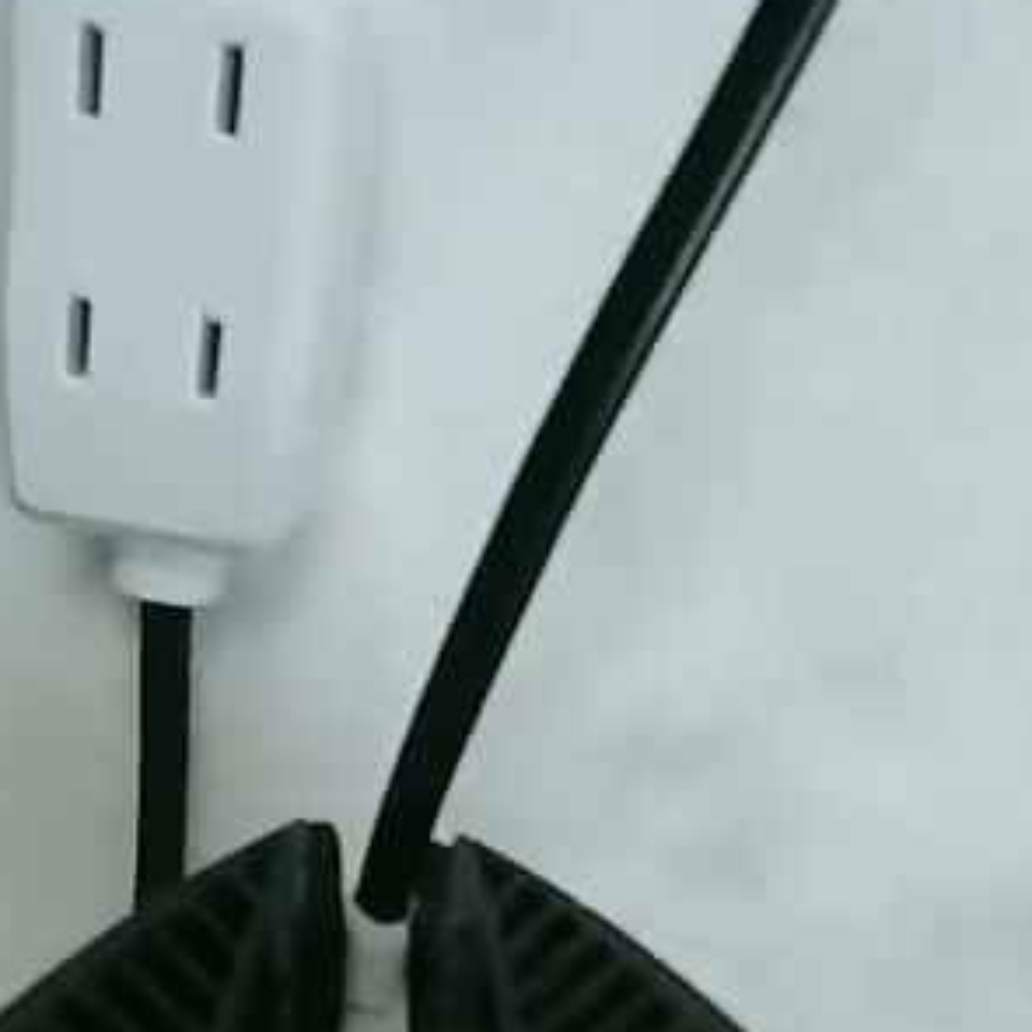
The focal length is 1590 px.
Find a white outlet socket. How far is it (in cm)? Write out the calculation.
Pixel: (173, 278)
Opposite edges: (4, 287), (360, 296)
Size in pixels = sqrt((360 - 4)**2 + (296 - 287)**2) = 356 px
Real size ~ 3.4 cm
Distance from the camera = focal length * real size / size in pixels = 1590 * 3.4 / 356 = 15.2 cm
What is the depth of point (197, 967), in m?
0.115
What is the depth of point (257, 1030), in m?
0.116
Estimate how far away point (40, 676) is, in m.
0.176
